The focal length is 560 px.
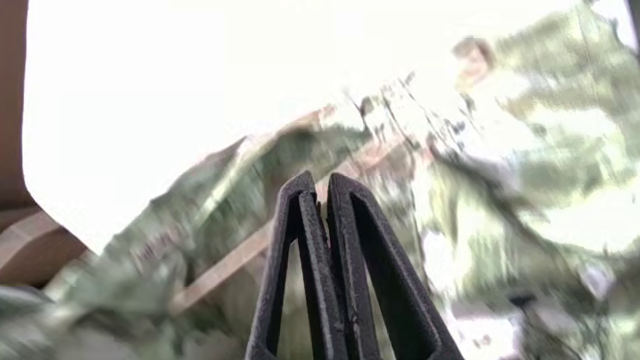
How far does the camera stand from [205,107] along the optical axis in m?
0.526

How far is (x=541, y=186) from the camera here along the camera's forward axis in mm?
310

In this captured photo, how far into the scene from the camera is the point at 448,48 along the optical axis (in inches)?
14.16

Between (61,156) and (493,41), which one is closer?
(493,41)

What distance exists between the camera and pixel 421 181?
0.343 meters

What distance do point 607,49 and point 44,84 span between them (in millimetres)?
643

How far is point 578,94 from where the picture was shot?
314 millimetres

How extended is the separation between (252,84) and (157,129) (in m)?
0.145

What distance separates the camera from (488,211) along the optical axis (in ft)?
1.029

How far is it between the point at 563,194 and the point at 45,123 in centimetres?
62.8

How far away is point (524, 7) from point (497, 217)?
123 millimetres

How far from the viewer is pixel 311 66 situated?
1.432 feet

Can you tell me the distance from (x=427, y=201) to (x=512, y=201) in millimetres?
48

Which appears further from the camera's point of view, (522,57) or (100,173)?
(100,173)

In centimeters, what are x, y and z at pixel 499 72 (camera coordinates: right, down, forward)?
(10.4, -6.3, 33.7)

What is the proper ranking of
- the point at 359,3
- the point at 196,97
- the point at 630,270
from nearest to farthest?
the point at 630,270, the point at 359,3, the point at 196,97

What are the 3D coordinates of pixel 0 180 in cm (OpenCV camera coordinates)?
(-83.3, 0.1, 138.2)

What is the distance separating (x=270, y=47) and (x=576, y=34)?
0.236 metres

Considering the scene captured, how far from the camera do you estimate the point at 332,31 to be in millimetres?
424

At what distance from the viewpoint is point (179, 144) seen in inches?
21.66

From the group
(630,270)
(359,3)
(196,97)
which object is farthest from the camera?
(196,97)

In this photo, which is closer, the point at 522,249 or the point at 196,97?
the point at 522,249

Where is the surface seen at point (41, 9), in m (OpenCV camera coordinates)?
(-0.356, -0.218, 0.694)
